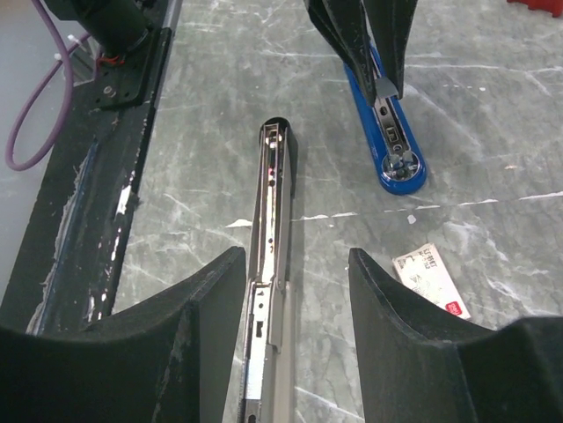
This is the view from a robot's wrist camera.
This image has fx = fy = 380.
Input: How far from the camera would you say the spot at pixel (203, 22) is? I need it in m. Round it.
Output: 0.46 meters.
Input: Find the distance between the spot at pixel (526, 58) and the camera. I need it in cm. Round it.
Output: Its depth is about 30 centimeters.
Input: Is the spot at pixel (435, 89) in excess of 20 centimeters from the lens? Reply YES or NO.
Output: YES
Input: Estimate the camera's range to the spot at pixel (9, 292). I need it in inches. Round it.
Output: About 15 inches.
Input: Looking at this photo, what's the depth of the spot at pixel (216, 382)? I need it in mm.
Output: Somewhere near 108 millimeters.
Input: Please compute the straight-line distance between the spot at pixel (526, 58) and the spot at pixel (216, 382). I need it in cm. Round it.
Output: ~34 centimeters
